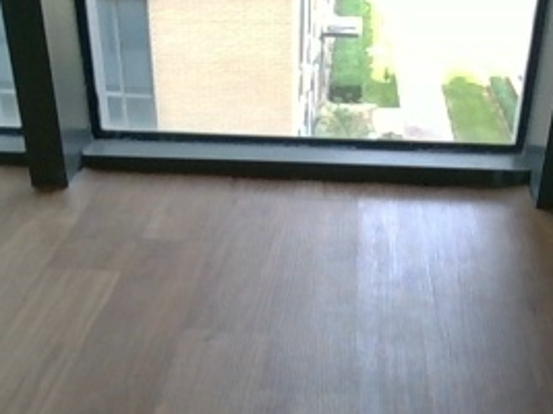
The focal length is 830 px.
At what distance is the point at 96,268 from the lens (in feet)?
3.943

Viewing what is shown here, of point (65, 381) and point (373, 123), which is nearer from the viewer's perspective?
point (65, 381)

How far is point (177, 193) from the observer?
145.7 centimetres

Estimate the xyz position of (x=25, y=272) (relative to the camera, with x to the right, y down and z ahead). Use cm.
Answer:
(-35.4, 9.5, 118.9)

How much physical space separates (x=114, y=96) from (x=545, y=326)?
1.017 m

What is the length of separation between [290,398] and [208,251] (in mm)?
393

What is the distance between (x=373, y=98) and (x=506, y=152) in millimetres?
280

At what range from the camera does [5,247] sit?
1261mm

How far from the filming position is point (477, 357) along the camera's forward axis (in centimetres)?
97.7

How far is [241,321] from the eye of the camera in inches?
41.67

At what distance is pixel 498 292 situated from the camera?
112.7 centimetres

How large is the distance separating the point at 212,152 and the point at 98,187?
9.53 inches

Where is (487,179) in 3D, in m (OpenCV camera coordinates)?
(0.392, -0.050, 1.529)

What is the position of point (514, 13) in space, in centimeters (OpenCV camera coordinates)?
(44.1, -35.3, 155.4)

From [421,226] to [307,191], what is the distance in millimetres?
232

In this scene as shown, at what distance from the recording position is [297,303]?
1.104 meters

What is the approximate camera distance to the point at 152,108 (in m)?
1.710

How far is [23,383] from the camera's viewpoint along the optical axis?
938 millimetres

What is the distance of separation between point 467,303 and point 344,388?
26.7 centimetres
